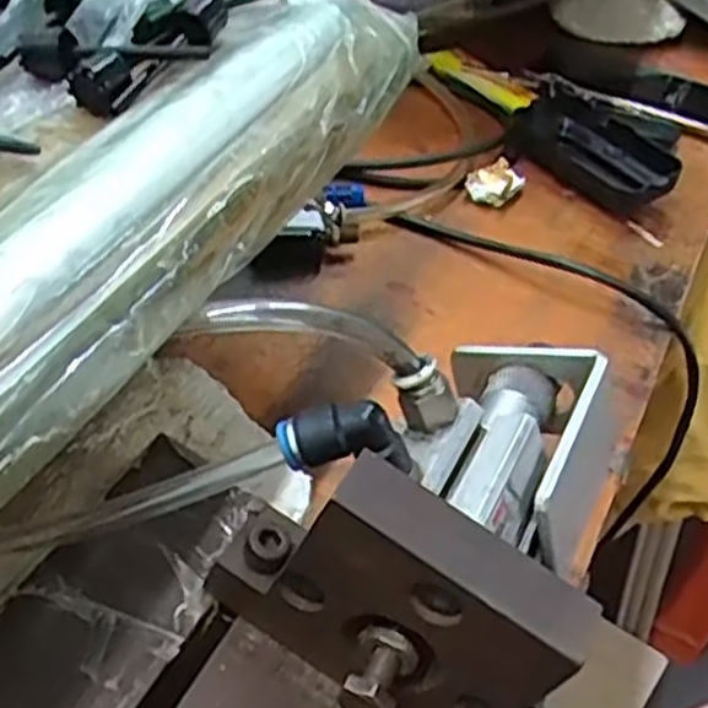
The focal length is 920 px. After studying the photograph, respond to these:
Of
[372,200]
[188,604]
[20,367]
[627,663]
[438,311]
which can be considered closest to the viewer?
[20,367]

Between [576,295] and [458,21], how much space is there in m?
0.306

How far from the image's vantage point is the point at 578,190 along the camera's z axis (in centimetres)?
57.0

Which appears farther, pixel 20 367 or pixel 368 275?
pixel 368 275

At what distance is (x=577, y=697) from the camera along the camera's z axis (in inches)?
35.09

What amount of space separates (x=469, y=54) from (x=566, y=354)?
0.453 meters

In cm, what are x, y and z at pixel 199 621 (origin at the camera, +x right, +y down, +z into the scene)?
(-4.4, 7.6, 25.9)

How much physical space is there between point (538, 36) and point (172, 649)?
0.716m

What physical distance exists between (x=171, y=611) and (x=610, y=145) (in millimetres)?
448

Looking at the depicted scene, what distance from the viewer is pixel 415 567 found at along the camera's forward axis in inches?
8.54

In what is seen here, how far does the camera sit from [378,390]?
42.3cm

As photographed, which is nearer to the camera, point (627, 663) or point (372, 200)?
point (372, 200)

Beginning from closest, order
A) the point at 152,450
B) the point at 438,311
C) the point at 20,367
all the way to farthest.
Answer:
1. the point at 20,367
2. the point at 152,450
3. the point at 438,311

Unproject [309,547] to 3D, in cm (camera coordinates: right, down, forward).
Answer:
(-1.1, 4.9, 23.1)

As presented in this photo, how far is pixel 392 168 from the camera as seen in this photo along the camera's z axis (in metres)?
0.560

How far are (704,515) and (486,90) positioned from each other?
395 mm

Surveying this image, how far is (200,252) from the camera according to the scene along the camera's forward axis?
248mm

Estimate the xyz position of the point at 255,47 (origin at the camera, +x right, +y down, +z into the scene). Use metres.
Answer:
(-0.033, -0.102, 0.308)

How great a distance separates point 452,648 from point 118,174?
0.148 meters

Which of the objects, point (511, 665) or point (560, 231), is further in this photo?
point (560, 231)

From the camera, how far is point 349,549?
22.3 centimetres

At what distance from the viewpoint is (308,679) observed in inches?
10.23

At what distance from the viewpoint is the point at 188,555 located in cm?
27.0
